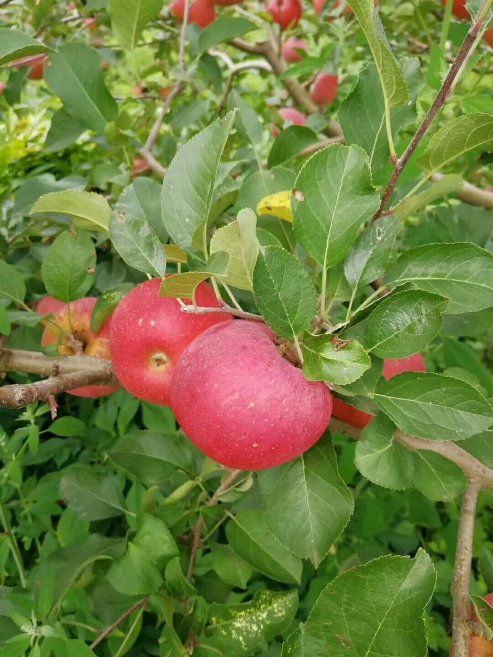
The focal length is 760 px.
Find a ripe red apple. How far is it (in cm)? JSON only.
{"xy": [246, 399], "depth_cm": 36.8}
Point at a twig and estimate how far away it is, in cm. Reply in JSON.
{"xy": [118, 622], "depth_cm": 47.9}
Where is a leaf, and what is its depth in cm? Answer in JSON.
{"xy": [194, 183], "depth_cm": 38.3}
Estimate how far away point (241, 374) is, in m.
0.370
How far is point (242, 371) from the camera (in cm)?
37.0
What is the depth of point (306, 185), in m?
0.377
